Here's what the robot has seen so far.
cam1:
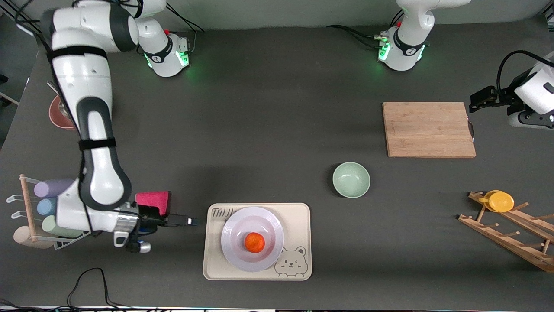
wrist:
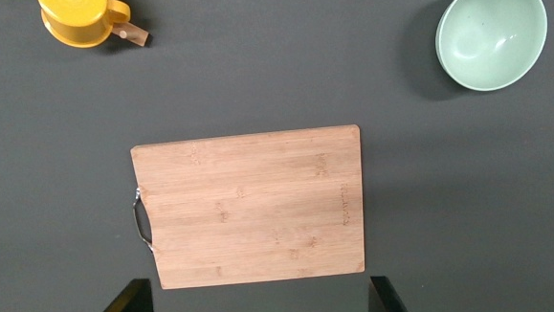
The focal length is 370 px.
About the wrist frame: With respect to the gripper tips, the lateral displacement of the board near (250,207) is 43 millimetres to the left.
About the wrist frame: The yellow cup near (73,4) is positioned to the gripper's left.
